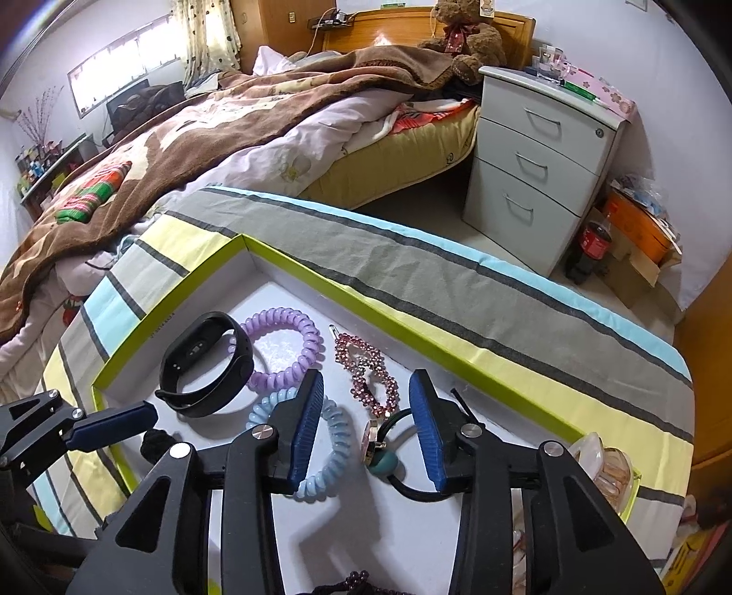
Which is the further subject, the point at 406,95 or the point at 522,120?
the point at 406,95

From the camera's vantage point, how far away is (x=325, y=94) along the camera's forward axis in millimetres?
547

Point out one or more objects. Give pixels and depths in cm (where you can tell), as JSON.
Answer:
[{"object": "orange box", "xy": [641, 228]}, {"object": "teal bead", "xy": [382, 460], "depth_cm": 10.9}, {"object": "pink rhinestone clip", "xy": [370, 371], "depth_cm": 14.2}, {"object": "cola bottle", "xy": [594, 238], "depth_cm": 61.8}, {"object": "blue spiral tie", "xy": [338, 434]}, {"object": "striped table", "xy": [457, 284], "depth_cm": 17.4}]

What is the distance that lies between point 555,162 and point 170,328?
83.0 cm

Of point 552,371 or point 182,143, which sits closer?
point 552,371

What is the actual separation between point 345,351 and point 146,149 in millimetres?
993

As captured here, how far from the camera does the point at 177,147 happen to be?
1.596ft

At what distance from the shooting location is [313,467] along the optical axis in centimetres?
11.7

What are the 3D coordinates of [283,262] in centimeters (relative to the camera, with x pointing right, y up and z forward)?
(-4.7, 2.6, 15.7)

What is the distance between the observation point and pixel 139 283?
7.83 inches

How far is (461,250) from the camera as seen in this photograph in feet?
0.625

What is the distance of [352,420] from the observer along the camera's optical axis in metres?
0.129

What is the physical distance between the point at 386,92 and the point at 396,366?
737 mm

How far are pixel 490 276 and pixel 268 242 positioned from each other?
16.6 centimetres

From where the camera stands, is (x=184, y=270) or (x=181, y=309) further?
(x=184, y=270)

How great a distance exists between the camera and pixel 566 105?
1.325ft

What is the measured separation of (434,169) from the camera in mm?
718

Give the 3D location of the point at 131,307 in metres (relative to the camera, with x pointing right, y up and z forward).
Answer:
(-0.202, 0.000, 0.183)
